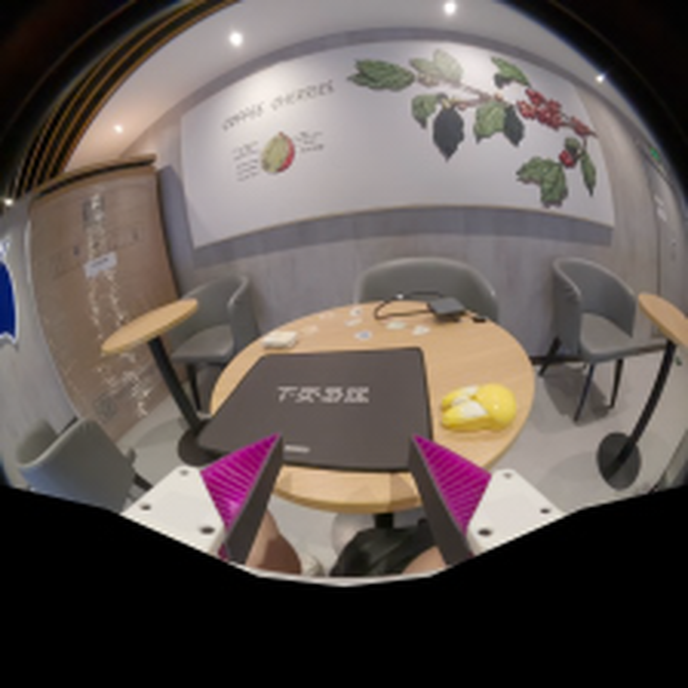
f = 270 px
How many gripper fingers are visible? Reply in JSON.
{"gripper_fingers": 2}
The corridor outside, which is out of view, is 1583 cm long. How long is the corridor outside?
The corridor outside is 1583 cm long.
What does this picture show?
A gripper with two magenta-ribbed fingers faces a round wooden table holding a dark flat rectangular item and a yellow and white object.
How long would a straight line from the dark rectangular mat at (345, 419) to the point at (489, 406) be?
Best guess: 0.17m.
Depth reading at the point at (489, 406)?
Roughly 0.26m from the viewpoint.
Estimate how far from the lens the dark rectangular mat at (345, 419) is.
Close to 0.32m.
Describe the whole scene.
This is a fisheye view of a café-like seating area with a round wooden table, smaller side tables and grey chairs. On the main table are a dark rectangular item, a yellow and white object, a dark device with a cable and some small pale pieces. A large wall panel behind shows illustrated leaves and red berries.
